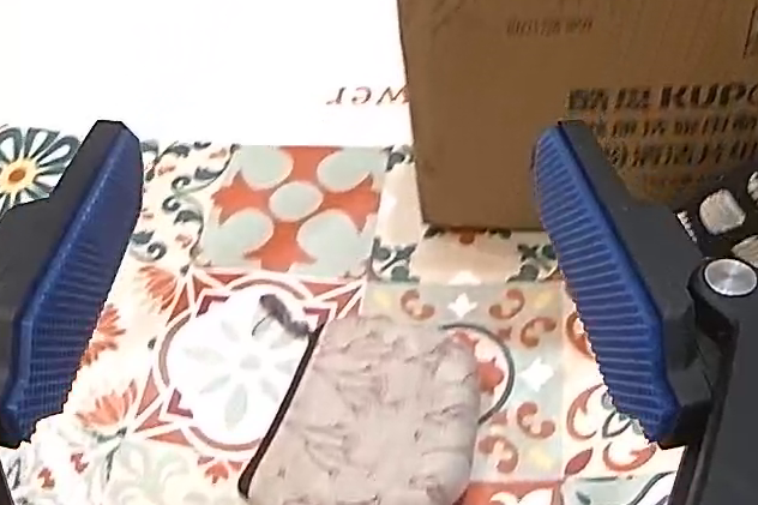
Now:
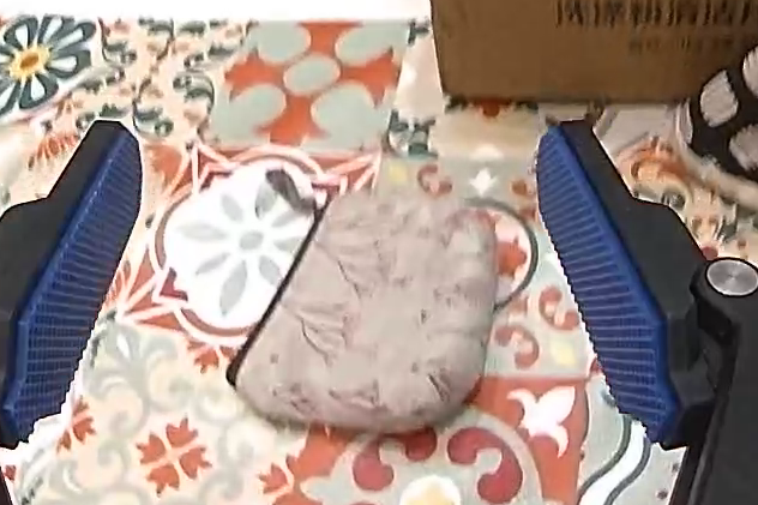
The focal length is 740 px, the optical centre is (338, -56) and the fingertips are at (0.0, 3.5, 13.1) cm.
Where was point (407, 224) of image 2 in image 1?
[396, 351]
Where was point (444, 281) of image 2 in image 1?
[433, 406]
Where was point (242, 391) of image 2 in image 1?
[253, 501]
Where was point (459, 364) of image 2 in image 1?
[451, 476]
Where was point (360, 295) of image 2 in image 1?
[357, 415]
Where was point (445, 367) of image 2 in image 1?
[439, 480]
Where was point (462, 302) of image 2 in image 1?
[451, 424]
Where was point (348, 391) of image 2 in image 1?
[353, 502]
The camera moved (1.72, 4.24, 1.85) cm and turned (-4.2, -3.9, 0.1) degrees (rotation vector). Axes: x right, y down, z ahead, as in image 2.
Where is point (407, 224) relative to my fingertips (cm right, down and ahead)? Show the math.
Match in image 1: (396, 351)
Lens distortion: too large to triangulate
Depth by eye ≈ 26.0 cm
Right of the camera ≈ 2.6 cm
Down from the camera ≈ 10.4 cm
Offset = (right, down, depth) - fingertips = (2.6, 10.4, 26.0) - (0.0, 3.5, 13.1) = (2.6, 6.9, 12.9) cm
Between the fingers? no
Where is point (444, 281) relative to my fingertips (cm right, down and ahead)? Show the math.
Match in image 1: (433, 406)
Lens distortion: too large to triangulate
Depth by eye ≈ 22.7 cm
Right of the camera ≈ 3.5 cm
Down from the camera ≈ 11.3 cm
Offset = (right, down, depth) - fingertips = (3.5, 11.3, 22.7) - (0.0, 3.5, 13.1) = (3.5, 7.8, 9.6) cm
Between the fingers? no
